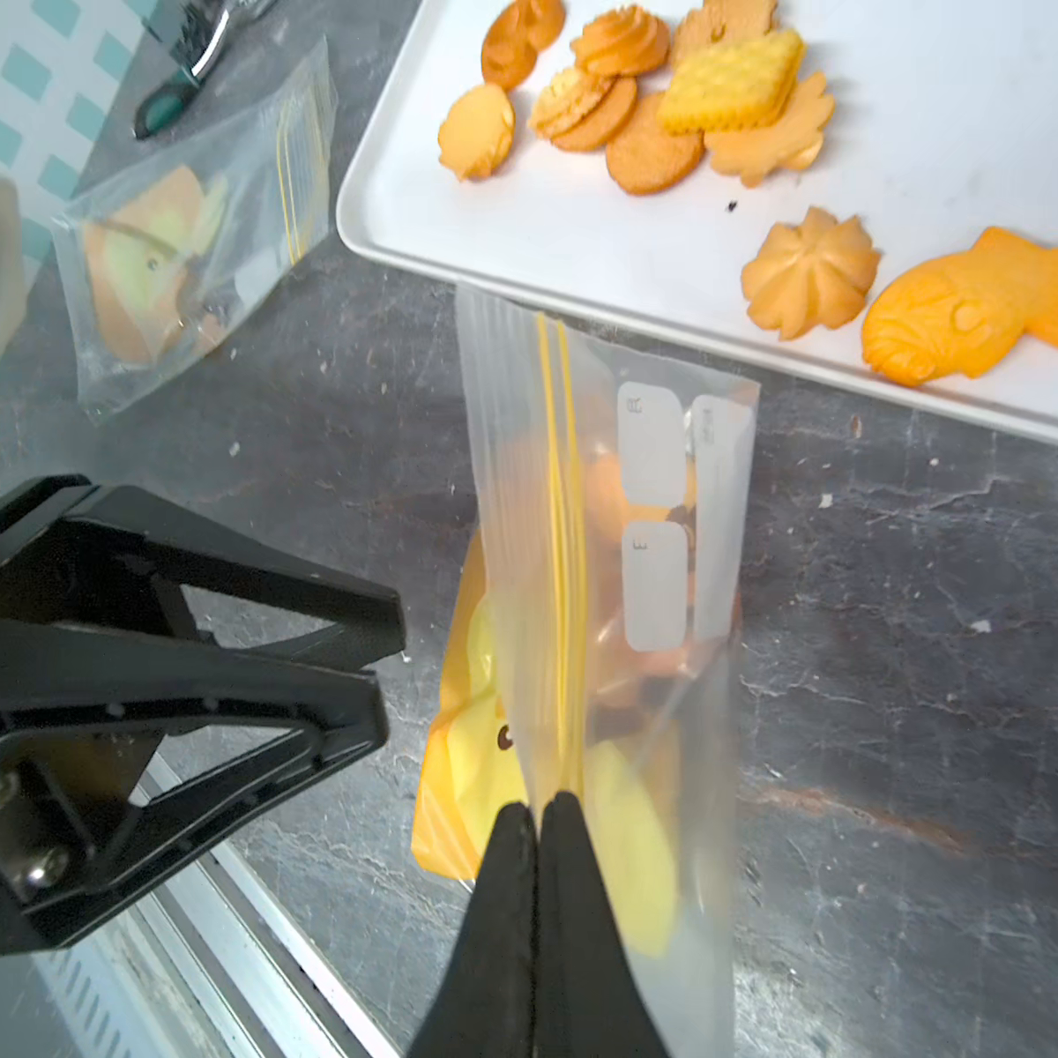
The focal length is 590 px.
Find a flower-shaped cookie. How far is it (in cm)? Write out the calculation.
Position in the image: (811, 270)
Endpoints: (786, 225), (836, 327)
Size in pixels = √((836 − 786)² + (327 − 225)²) = 114 px
True size ≈ 3.8 cm
Distance = focal length × true size ÷ size in pixels = 590 × 3.8 ÷ 114 = 19.7 cm
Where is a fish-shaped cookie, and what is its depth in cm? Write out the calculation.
Position in the image: (946, 321)
Endpoints: (974, 245), (1001, 359)
Size in pixels = √((1001 − 974)² + (359 − 245)²) = 117 px
True size ≈ 3.3 cm
Distance = focal length × true size ÷ size in pixels = 590 × 3.3 ÷ 117 = 16.6 cm
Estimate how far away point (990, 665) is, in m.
0.170
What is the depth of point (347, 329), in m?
0.318
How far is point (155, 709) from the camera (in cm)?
11.0
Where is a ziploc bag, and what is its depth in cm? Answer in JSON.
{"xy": [188, 233], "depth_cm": 38.9}
